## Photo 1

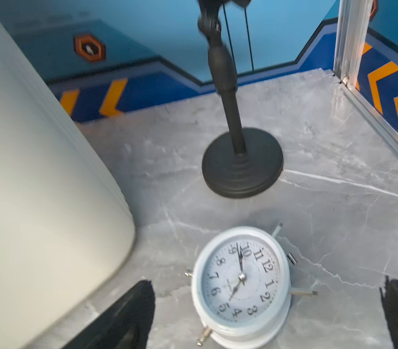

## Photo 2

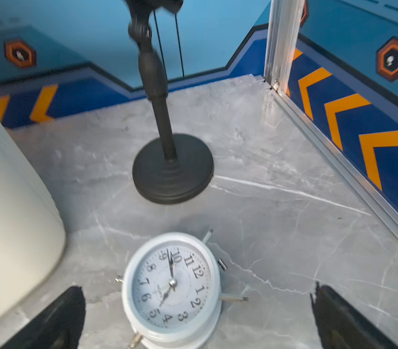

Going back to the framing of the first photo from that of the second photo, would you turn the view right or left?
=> Left.
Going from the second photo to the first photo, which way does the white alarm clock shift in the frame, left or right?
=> Right.
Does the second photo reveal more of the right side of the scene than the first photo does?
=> Yes.
